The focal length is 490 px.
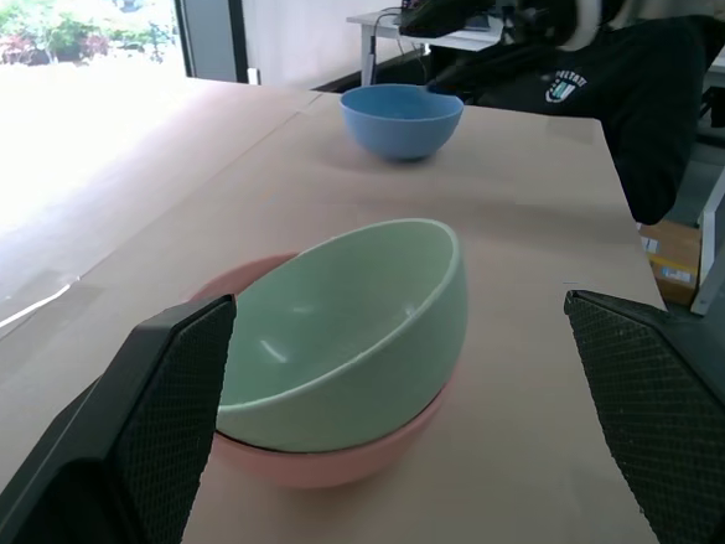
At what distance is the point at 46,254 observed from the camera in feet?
1.221

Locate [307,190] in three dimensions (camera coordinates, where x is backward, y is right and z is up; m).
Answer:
(-0.464, -0.052, 0.078)

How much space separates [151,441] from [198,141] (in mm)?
550

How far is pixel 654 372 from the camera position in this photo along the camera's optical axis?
0.074 m

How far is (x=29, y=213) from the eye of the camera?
1.380 feet

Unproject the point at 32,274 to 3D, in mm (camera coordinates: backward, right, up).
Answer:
(-350, -240, -2)

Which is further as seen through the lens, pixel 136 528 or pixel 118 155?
pixel 118 155

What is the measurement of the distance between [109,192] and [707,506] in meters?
0.496

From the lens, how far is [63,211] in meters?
0.426

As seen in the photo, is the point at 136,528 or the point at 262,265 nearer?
the point at 136,528

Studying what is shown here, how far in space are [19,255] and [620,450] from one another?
42.4cm

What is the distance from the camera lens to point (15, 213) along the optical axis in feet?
1.378

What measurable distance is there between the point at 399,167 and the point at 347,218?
12.1cm

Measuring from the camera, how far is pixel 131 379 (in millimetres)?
65

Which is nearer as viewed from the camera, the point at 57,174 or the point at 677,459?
the point at 677,459

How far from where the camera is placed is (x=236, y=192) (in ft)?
1.510

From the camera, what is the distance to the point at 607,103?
2.672 feet

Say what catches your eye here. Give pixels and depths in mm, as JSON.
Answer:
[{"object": "pink bowl", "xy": [321, 464], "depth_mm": 173}]
